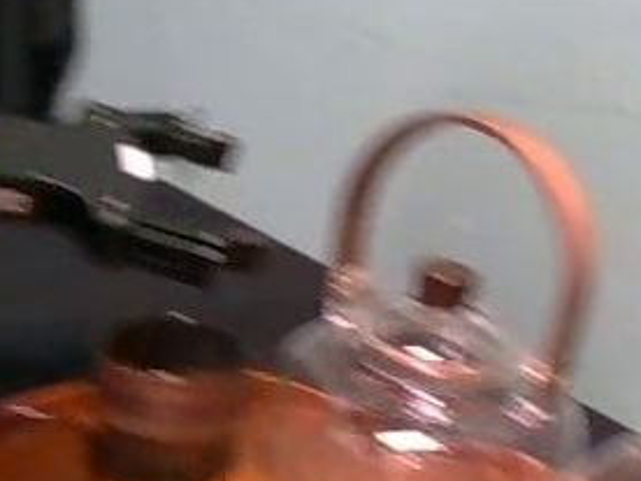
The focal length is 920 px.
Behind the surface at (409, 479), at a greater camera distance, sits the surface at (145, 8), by 0.617 metres.
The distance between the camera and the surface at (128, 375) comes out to 0.398 metres.
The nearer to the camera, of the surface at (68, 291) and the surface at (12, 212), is the surface at (12, 212).
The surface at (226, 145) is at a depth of 0.485 metres.
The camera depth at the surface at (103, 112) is 0.457 metres.
